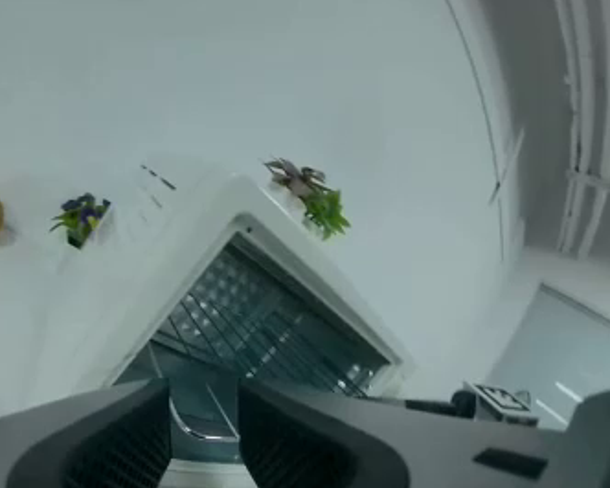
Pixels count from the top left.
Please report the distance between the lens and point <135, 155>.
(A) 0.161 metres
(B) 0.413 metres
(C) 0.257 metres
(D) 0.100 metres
B
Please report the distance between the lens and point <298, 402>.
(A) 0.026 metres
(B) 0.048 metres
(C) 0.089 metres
C
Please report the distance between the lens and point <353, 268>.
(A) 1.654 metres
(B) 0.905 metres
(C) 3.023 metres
B
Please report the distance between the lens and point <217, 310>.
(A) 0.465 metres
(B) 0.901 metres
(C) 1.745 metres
A
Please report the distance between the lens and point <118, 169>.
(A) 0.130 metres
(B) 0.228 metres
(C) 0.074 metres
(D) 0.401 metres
D
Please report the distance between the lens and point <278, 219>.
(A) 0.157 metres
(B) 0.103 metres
A
